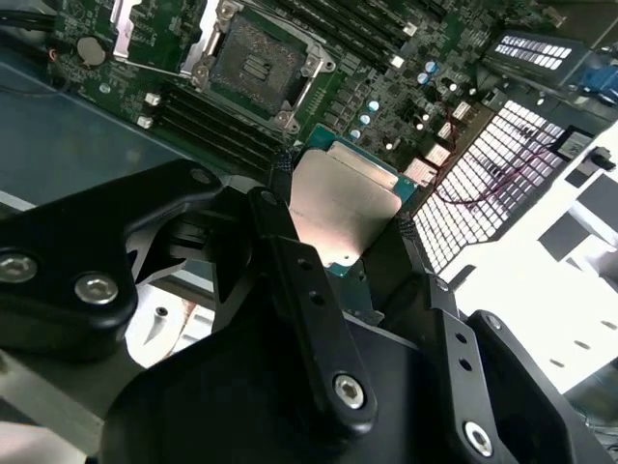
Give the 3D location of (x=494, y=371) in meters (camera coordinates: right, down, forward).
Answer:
(0.049, 0.037, 0.098)

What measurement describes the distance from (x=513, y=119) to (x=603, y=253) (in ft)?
0.79

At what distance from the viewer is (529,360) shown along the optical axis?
0.321 feet

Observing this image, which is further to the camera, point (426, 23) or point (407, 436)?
point (426, 23)

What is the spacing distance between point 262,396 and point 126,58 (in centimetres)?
25.5

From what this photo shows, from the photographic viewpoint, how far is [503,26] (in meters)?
0.27

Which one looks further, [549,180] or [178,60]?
[178,60]

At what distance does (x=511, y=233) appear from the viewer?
189 millimetres

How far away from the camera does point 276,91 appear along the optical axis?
0.30 m

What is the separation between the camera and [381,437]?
64 mm

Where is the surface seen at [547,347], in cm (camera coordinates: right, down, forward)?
(30.0, 14.6, 47.2)

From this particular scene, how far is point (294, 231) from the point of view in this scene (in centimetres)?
10.0

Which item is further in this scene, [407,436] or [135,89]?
[135,89]

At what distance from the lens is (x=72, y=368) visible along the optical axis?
0.197ft

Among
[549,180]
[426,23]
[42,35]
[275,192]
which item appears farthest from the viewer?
[42,35]

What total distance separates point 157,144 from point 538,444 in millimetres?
315

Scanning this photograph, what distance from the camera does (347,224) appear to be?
0.15 meters

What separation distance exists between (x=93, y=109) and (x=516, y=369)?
0.34 m

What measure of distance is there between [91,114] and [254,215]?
0.28 metres

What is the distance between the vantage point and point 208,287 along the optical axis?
21.3 centimetres

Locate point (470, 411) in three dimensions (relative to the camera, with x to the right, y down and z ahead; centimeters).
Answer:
(3.1, 3.4, 7.1)

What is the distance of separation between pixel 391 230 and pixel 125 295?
0.338ft

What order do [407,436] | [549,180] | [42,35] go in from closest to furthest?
[407,436], [549,180], [42,35]
